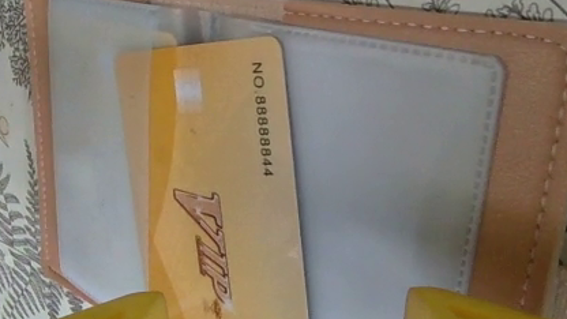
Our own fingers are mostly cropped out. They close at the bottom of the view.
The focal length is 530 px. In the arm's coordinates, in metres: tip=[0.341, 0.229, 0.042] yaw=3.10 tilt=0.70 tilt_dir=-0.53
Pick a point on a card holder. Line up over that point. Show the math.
Card holder: pixel (536, 166)
Where the gripper would land: (362, 262)
Error right in the picture ≈ 0.033 m
Error up in the picture ≈ 0.025 m
Picture right, in the arm's axes = (cos(yaw), sin(yaw)) = (cos(3.10), sin(3.10)) = (-0.999, 0.042)
Picture up, in the arm's axes = (-sin(yaw), cos(yaw)) = (-0.042, -0.999)
Move = error right · picture right + error up · picture up = 0.033 · (-0.999, 0.042) + 0.025 · (-0.042, -0.999) = (-0.034, -0.024) m
Goal = tip + move = (0.341, 0.229) + (-0.034, -0.024) = (0.307, 0.205) m
Distance to move = √((-0.034)² + (-0.024)²) = 0.042 m
Lined up to begin with (within 0.02 m)? 0.042 ≥ 0.02, so no
